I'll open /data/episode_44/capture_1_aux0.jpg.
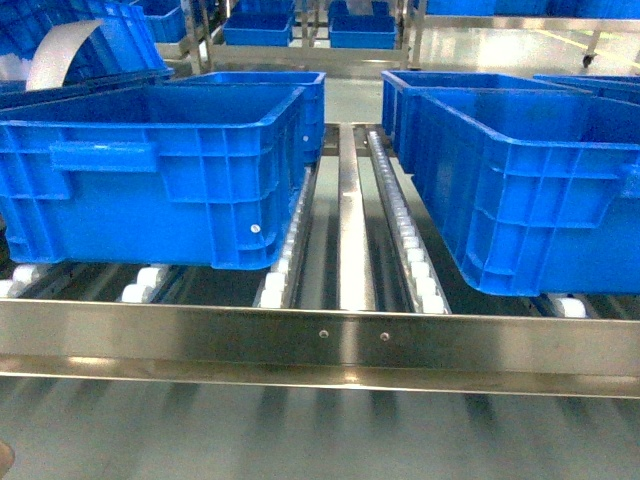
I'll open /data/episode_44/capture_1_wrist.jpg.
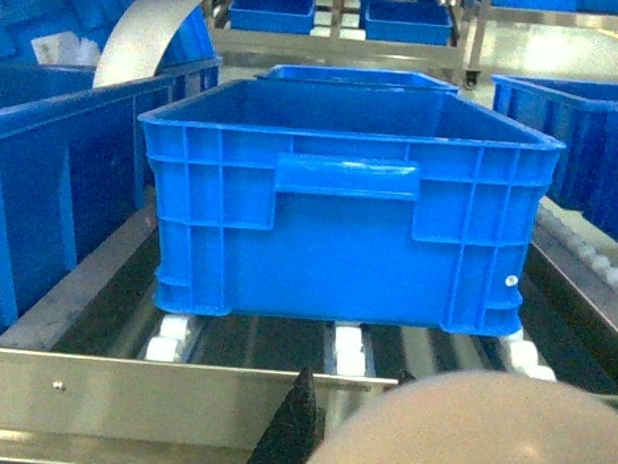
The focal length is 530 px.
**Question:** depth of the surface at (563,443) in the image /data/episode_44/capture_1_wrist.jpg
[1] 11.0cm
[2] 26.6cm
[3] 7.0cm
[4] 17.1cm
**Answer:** [3]

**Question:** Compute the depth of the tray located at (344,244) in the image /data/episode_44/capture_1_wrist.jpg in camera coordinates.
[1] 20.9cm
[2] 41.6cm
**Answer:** [2]

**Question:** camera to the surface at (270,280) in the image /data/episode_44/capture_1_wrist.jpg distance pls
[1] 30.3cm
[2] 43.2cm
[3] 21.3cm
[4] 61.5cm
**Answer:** [2]

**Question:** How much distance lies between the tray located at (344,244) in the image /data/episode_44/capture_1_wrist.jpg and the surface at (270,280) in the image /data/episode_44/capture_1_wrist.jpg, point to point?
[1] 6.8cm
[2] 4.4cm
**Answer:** [1]

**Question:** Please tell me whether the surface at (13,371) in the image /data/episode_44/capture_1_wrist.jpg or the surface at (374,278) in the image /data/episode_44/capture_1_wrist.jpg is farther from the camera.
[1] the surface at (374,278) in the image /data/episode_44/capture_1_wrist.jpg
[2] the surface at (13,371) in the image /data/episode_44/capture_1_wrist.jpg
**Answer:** [1]

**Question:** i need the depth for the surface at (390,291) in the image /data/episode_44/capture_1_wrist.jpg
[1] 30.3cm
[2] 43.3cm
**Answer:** [2]

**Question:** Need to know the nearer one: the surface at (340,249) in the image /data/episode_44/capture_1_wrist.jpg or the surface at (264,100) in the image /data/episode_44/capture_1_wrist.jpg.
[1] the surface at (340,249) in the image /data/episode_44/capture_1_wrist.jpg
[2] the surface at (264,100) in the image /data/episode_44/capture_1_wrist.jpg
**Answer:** [1]

